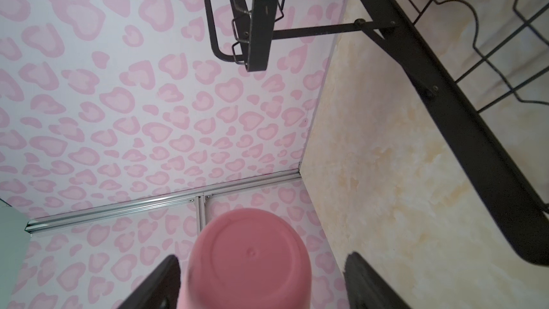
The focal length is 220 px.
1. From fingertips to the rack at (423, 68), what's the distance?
0.267 m
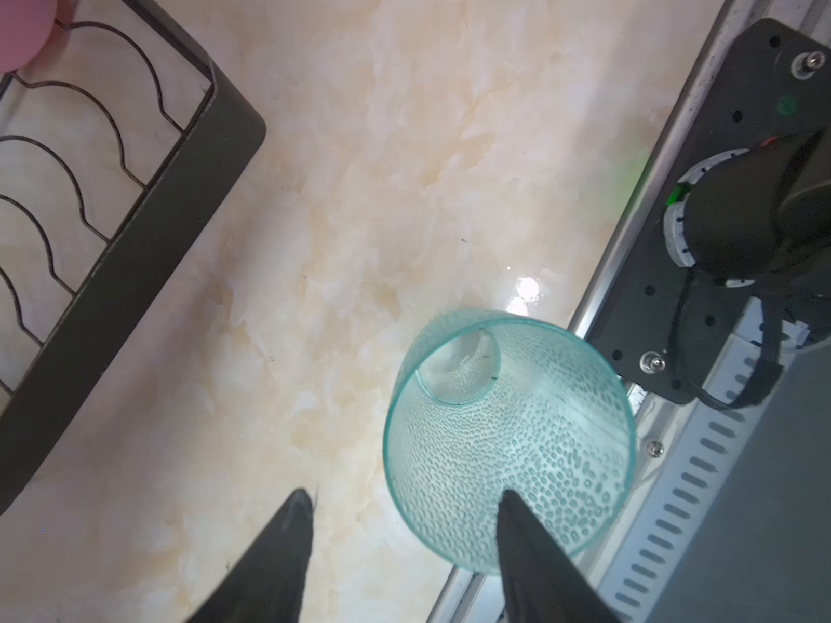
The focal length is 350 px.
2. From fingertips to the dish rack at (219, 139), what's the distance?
0.165 m
